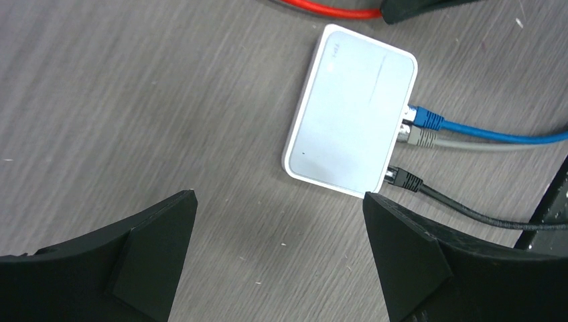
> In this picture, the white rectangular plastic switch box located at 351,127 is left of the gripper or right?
right
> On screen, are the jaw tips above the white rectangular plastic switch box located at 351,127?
no
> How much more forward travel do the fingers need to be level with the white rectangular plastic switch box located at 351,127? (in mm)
58 millimetres
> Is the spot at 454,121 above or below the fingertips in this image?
above
